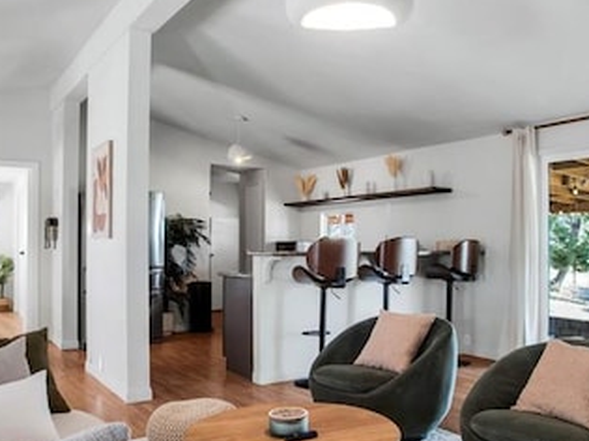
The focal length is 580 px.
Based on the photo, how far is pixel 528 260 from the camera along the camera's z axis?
576cm

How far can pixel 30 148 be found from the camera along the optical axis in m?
7.12

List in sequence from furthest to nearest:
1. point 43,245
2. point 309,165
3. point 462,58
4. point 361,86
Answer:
1. point 309,165
2. point 43,245
3. point 361,86
4. point 462,58

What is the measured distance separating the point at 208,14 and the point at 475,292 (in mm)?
3922

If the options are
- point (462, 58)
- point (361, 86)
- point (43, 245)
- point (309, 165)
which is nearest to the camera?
point (462, 58)

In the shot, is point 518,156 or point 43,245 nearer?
point 518,156

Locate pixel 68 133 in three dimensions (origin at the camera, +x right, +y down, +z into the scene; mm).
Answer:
(-2595, -978, 6760)

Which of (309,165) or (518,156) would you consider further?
(309,165)

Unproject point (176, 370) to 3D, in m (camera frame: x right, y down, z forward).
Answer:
(-1.13, 1.45, 5.47)

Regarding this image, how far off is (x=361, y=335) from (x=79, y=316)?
4.16 meters

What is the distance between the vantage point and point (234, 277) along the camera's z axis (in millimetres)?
5461

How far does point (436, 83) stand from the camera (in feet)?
17.5

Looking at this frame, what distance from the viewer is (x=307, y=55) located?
5.30 metres

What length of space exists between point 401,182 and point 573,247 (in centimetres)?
236

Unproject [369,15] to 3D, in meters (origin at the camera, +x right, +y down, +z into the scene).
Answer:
(0.29, -0.79, 2.35)

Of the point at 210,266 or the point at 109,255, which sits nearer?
the point at 109,255

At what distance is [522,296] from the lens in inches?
226

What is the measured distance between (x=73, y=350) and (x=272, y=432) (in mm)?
4990

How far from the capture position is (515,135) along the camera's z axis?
19.6ft

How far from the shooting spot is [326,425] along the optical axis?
8.14 feet

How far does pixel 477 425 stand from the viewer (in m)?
2.61

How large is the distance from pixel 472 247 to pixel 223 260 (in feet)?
15.8

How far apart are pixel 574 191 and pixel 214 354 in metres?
4.05
